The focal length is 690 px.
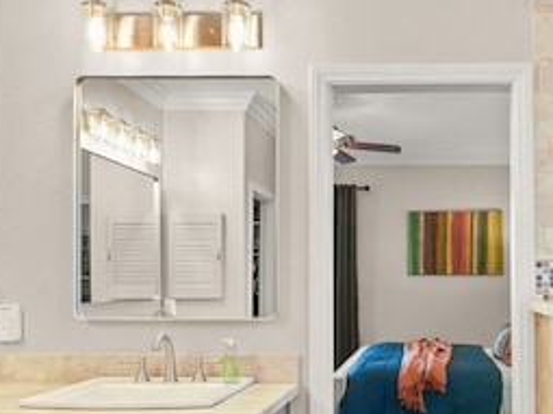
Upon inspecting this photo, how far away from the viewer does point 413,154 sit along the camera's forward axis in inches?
271

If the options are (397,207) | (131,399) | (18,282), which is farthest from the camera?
(397,207)

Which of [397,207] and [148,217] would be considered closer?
[148,217]

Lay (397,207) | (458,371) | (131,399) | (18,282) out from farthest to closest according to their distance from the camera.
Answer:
(397,207), (458,371), (18,282), (131,399)

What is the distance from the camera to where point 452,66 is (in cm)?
252

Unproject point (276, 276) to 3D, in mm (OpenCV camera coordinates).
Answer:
(7, 262, 2590)

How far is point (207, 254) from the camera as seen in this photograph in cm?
266

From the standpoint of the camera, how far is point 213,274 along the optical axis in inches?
104

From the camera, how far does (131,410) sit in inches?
80.1

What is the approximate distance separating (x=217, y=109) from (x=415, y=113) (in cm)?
298

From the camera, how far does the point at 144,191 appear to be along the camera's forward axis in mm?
2735

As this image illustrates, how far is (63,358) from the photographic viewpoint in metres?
2.71

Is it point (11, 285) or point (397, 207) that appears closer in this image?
point (11, 285)

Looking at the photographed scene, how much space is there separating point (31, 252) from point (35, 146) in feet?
1.28

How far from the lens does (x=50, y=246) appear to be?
278 centimetres

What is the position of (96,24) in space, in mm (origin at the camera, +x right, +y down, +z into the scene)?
(-615, -633, 2780)

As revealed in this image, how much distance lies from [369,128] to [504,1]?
343 centimetres

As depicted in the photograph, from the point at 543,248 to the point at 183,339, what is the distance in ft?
4.51

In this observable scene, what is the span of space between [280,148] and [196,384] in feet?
2.97

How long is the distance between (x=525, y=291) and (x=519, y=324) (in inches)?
4.8

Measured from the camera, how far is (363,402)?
168 inches

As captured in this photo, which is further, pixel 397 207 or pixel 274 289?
pixel 397 207

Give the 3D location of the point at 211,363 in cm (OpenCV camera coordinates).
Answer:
(-23, 58, 258)
